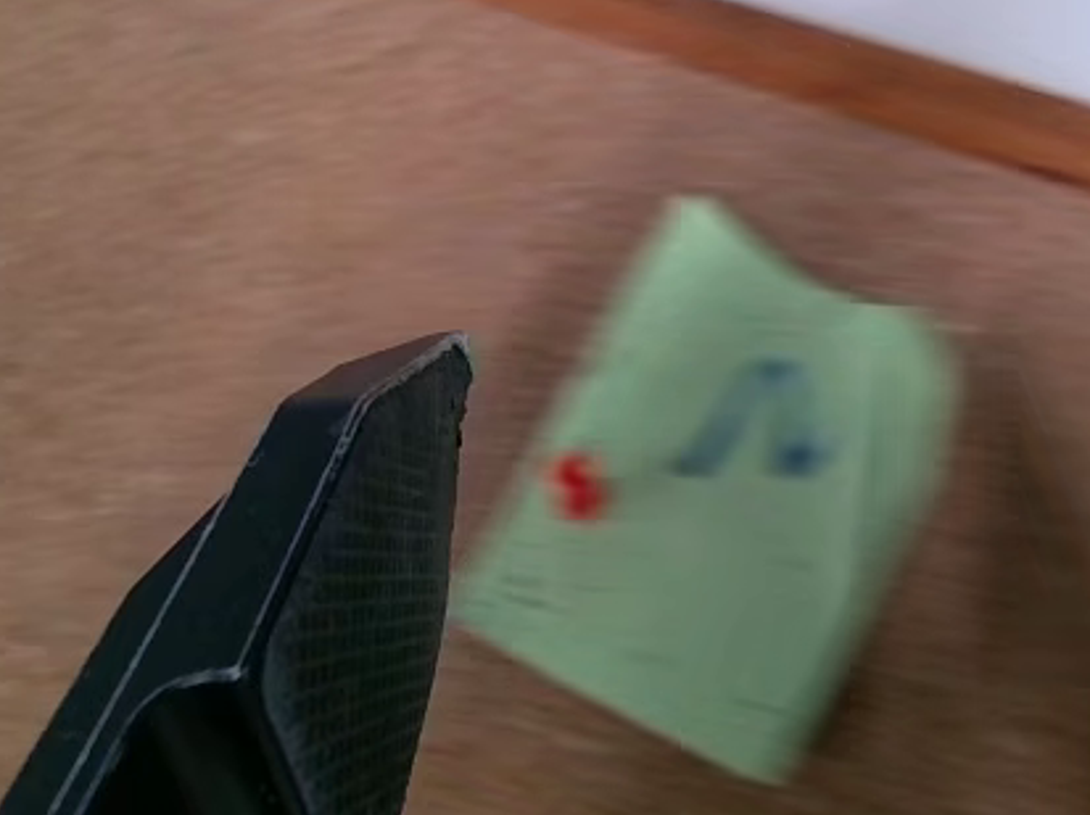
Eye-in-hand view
Q: Tell me the width of the note @ 719,483 in the real world. In cm, please.
A: 6 cm
Q: Looking at this photo, what's the depth of the note @ 719,483, in cm?
A: 15 cm
